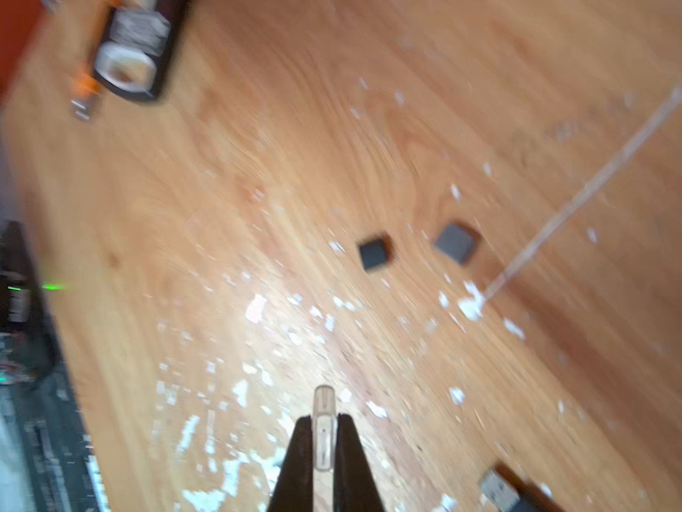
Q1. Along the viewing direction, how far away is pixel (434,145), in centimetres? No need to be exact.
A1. Looks like 18 centimetres.

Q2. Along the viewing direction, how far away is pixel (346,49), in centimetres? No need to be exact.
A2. Looks like 21 centimetres.

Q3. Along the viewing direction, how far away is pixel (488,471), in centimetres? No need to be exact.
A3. Looks like 16 centimetres.

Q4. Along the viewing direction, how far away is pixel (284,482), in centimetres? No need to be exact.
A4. Looks like 7 centimetres.

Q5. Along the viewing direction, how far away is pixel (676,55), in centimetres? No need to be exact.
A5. Looks like 15 centimetres.

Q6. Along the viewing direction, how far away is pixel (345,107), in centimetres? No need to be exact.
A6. Looks like 21 centimetres.

